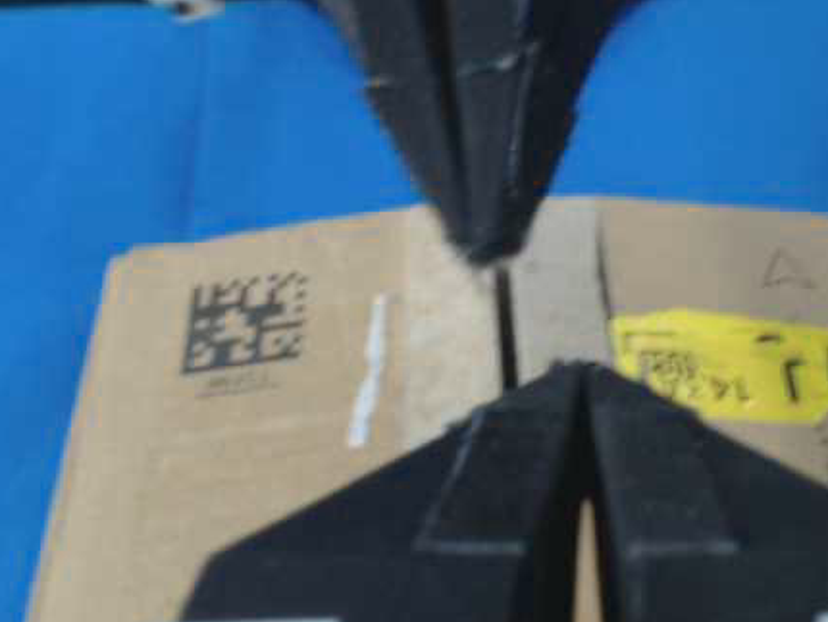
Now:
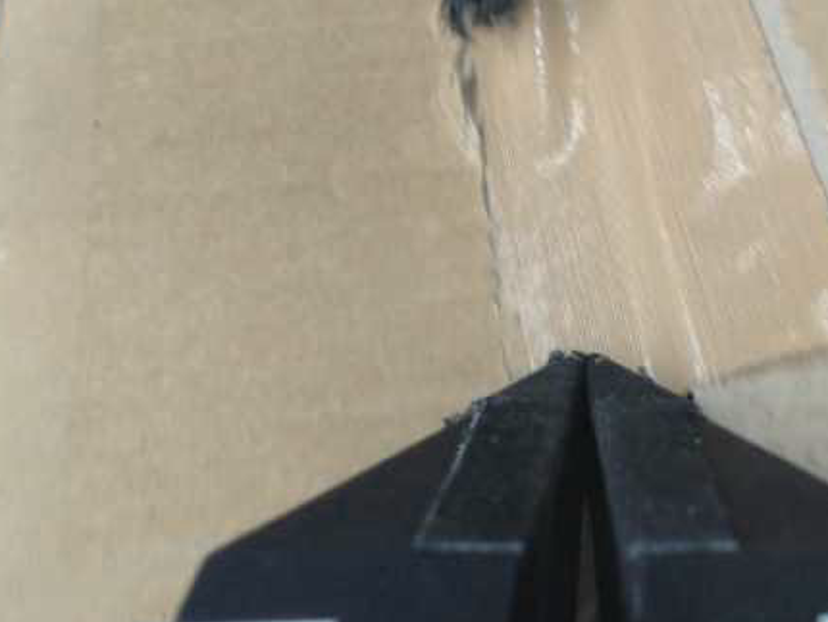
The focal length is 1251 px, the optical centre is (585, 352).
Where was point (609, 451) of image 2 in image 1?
on the gripper
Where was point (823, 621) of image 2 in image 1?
on the gripper
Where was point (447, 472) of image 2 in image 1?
on the gripper
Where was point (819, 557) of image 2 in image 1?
on the gripper
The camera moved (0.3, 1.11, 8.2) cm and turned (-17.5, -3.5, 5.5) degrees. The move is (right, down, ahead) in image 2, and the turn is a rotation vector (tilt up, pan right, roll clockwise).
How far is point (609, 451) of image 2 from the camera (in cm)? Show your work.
In image 1: it moves with the camera, so can't triangulate
Depth ≈ 12.0 cm
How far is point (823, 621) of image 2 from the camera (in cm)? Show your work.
In image 1: it moves with the camera, so can't triangulate
Depth ≈ 8.6 cm
